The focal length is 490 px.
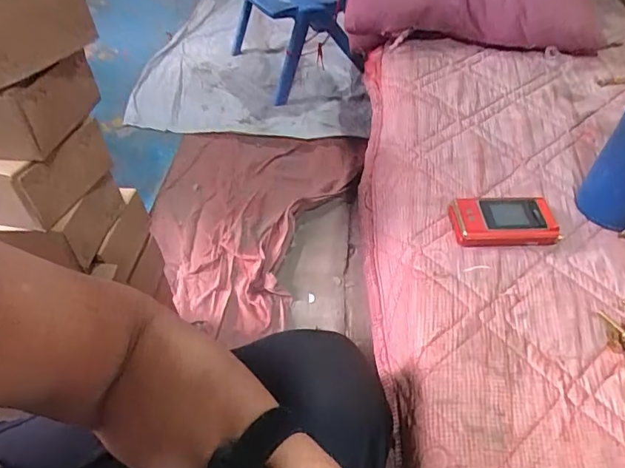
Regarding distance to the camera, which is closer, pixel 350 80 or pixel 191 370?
pixel 191 370

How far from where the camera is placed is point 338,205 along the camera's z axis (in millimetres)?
1117

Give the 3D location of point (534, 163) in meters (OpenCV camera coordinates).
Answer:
(0.266, -0.084, 0.570)

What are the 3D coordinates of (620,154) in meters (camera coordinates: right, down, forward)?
(0.299, -0.077, 0.458)

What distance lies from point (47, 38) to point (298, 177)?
0.723 m

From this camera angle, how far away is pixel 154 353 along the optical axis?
0.312 meters

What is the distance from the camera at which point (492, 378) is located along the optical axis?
1.265ft

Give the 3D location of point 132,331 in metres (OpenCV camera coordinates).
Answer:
(-0.114, 0.062, 0.315)

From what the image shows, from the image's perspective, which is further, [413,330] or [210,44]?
[210,44]

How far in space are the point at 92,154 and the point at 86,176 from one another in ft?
0.091

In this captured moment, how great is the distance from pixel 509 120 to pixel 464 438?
0.430m

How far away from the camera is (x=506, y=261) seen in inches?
18.30

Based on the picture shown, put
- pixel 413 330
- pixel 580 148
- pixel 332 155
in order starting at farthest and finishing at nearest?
pixel 332 155, pixel 580 148, pixel 413 330

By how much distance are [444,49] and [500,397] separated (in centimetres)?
53.1

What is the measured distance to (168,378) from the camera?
30.7cm

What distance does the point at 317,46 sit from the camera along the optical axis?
126.9 cm

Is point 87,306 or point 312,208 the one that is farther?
point 312,208

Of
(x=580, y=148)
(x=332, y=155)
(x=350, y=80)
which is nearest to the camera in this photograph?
(x=580, y=148)

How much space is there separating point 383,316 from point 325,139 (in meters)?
0.818

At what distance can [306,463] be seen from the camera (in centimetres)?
28.0

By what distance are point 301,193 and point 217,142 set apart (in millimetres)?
265

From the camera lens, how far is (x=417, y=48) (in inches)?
28.46

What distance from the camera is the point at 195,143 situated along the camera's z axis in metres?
1.259
